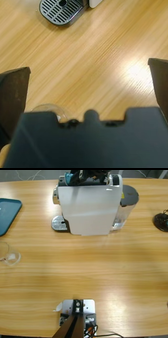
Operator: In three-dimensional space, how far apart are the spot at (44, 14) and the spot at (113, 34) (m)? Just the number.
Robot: 0.164
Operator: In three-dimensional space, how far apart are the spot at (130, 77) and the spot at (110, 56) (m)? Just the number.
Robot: 0.064
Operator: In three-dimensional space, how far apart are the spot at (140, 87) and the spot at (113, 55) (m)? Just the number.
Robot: 0.095
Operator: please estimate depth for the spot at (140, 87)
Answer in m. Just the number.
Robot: 0.341
